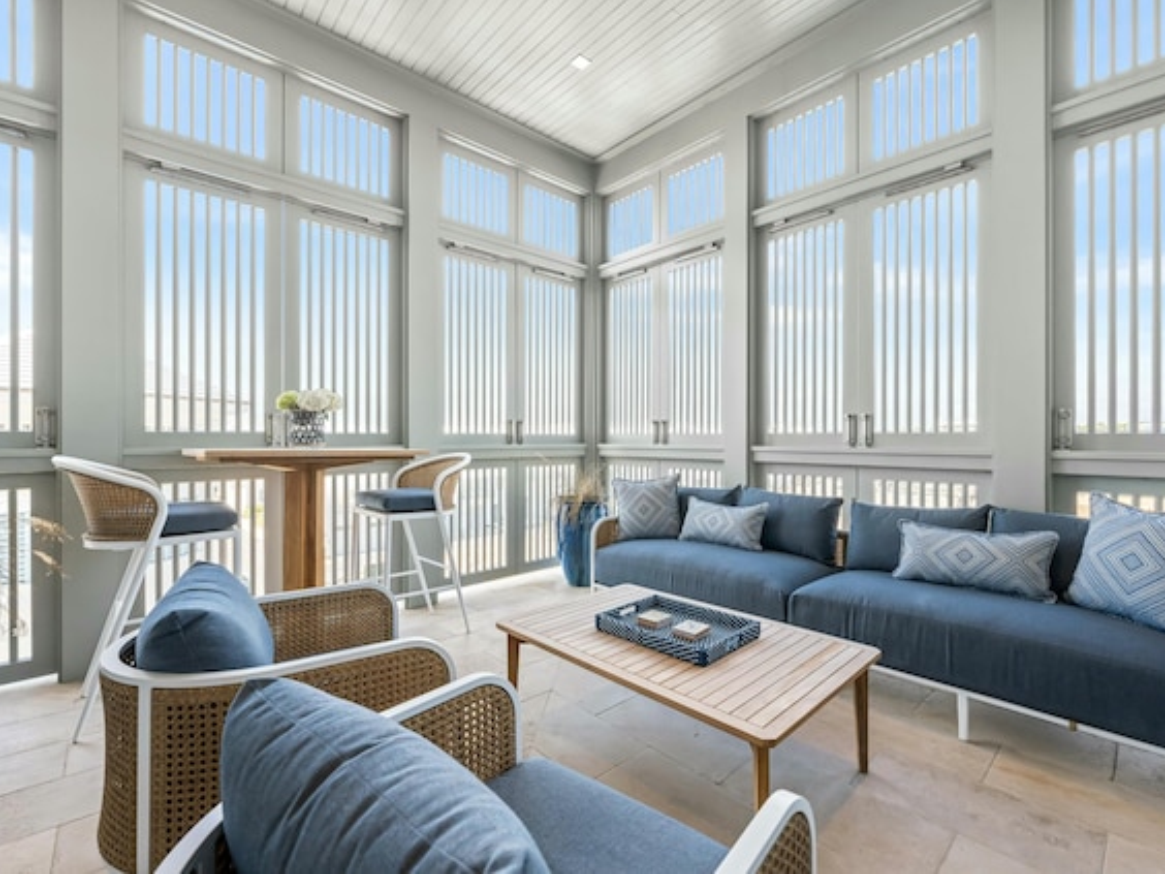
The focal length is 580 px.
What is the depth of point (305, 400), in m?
3.037
